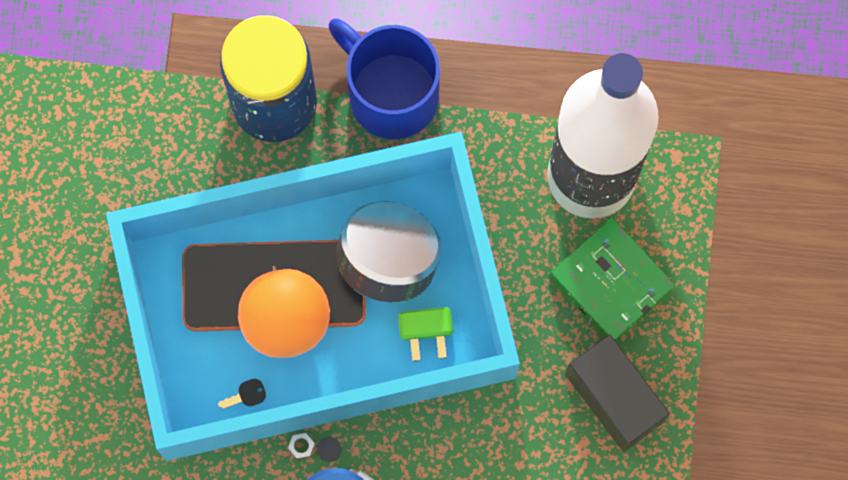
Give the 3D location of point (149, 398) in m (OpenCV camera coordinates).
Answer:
(-0.221, 0.128, 1.826)

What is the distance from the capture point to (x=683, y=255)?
1930 mm

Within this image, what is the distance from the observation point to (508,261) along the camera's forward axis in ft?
6.328

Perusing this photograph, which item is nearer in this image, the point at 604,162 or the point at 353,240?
the point at 604,162

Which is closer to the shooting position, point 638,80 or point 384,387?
point 638,80

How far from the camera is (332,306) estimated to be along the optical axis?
1908 millimetres

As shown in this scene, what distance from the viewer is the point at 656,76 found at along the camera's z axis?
6.450 feet

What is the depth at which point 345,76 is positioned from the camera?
1965mm

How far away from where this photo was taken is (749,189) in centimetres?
194.4

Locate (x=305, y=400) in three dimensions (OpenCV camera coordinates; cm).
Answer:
(-9.9, 13.4, 189.9)

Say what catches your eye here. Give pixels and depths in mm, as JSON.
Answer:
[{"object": "coin", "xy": [329, 449], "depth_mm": 1891}, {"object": "charger", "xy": [426, 328], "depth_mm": 1896}]

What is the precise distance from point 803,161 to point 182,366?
0.559 m

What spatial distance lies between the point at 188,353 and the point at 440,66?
13.02 inches

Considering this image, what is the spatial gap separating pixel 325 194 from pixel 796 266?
406 mm

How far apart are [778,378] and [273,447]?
42.8cm

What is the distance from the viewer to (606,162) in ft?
5.759

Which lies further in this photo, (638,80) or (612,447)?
(612,447)

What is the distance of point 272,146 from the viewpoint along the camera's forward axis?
1951 mm
